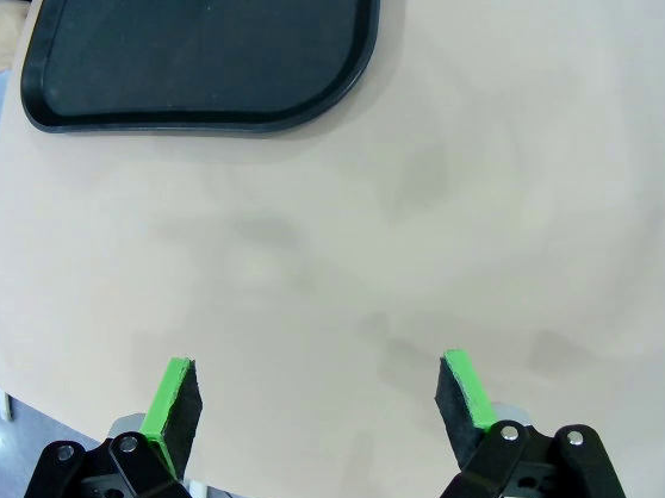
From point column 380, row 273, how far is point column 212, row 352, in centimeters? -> roughly 10.6cm
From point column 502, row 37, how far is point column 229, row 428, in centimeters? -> roughly 27.0cm
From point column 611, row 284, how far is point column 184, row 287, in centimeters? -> roughly 23.7cm
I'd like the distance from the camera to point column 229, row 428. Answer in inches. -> roughly 9.3in
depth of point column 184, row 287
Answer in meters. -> roughly 0.240m
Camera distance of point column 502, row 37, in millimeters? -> roughly 201mm
